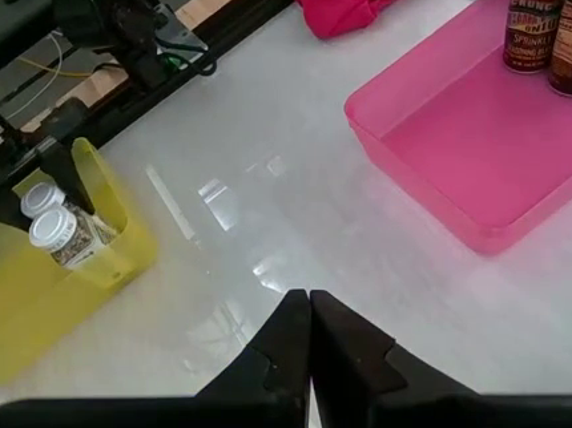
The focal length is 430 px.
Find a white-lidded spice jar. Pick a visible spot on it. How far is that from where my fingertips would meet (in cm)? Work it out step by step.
Where the fingertips would meet: pixel (312, 308), depth: about 10.9 cm
White-lidded spice jar: pixel (64, 234), depth: about 39.5 cm
Forward = object depth - fingertip depth = 39.5 - 10.9 = 28.6 cm
Right of the fingertips: about -20.0 cm
Down from the fingertips: about -1.9 cm
Total distance = sqrt(forward^2 + right^2 + down^2) = sqrt(28.6^2 + (-20.0)^2 + (-1.9)^2) = 35.0 cm
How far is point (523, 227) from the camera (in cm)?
33.1
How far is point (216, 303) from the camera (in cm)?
42.4
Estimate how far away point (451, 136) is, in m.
0.417
